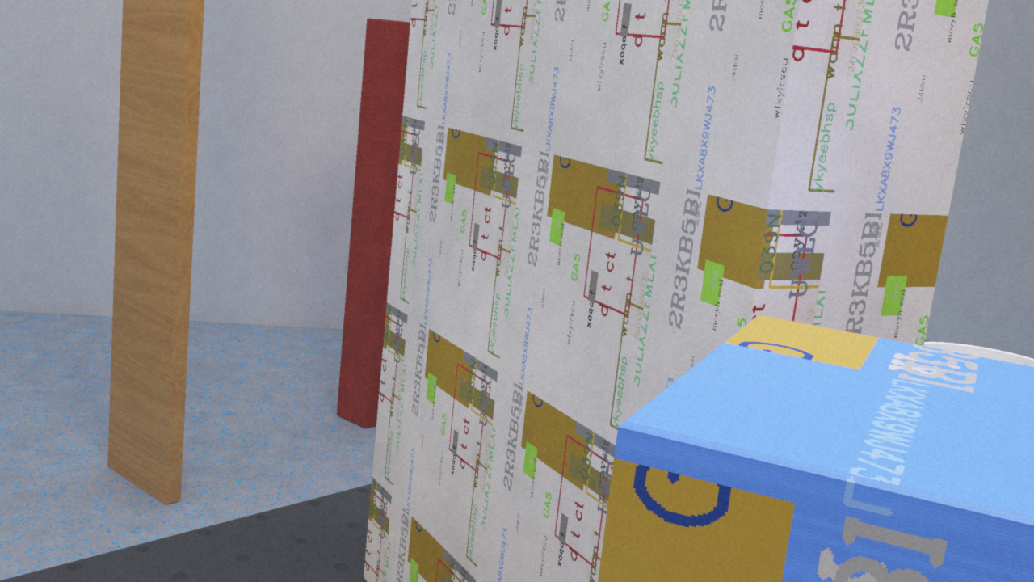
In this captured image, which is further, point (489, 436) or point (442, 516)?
point (442, 516)

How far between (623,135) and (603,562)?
15.3 cm

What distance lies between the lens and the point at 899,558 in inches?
5.82

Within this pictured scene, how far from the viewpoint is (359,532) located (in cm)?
49.7

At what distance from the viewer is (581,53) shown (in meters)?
0.31

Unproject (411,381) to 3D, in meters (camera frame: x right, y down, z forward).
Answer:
(-0.038, 0.033, 0.412)

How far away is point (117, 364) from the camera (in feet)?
7.66

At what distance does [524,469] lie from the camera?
34.1 cm

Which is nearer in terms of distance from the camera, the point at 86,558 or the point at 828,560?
the point at 828,560

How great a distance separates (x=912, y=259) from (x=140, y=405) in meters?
2.19

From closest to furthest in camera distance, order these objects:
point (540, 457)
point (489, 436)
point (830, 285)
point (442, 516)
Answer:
point (830, 285) → point (540, 457) → point (489, 436) → point (442, 516)

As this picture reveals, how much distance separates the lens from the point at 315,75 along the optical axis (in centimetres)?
352.6

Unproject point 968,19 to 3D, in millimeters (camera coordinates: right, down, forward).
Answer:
(105, -63, 263)

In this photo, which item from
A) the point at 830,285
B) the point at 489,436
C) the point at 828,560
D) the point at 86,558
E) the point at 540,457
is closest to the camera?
the point at 828,560

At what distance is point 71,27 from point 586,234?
3.42 m

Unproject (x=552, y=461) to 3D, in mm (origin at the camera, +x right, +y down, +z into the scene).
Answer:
(10, 49, 327)

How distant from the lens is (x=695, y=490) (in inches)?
6.21

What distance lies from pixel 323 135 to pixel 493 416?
130.39 inches

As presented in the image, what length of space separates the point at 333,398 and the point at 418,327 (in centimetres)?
265.6

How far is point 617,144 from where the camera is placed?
0.30 meters

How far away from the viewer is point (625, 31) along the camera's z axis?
29.3cm
